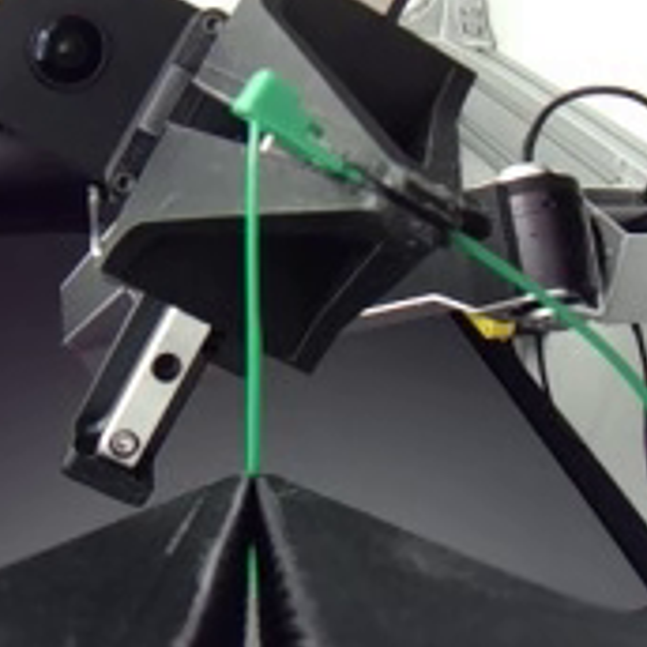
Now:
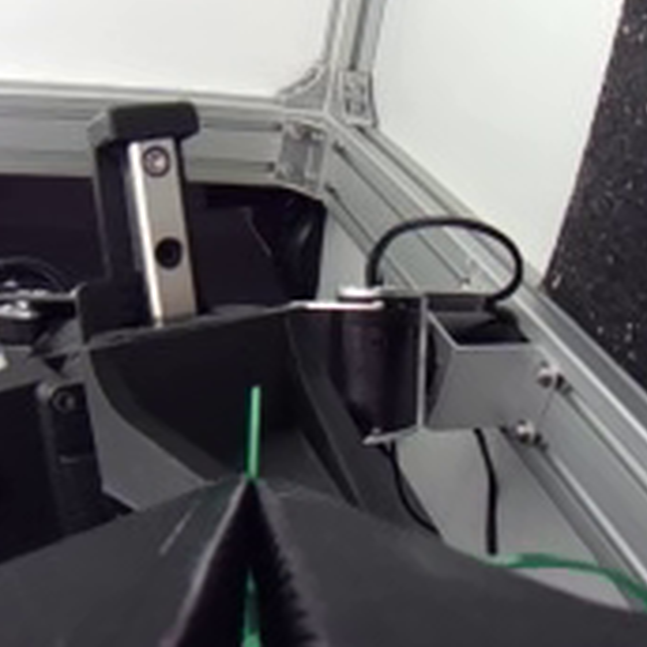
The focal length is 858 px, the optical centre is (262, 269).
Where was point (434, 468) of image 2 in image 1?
[577, 374]
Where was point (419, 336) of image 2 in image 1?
[588, 227]
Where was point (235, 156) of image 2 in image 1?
hidden
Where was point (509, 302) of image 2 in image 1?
out of view
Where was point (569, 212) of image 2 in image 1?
out of view
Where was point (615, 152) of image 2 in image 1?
out of view
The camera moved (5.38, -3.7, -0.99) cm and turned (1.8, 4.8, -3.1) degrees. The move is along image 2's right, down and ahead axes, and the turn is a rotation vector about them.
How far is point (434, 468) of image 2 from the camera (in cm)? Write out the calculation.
Match in image 1: (577, 374)
Lens distortion: too large to triangulate
Depth by eye ≈ 65.3 cm
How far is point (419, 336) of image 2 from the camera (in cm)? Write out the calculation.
Match in image 1: (588, 227)
Lens distortion: too large to triangulate
Depth by eye ≈ 46.6 cm
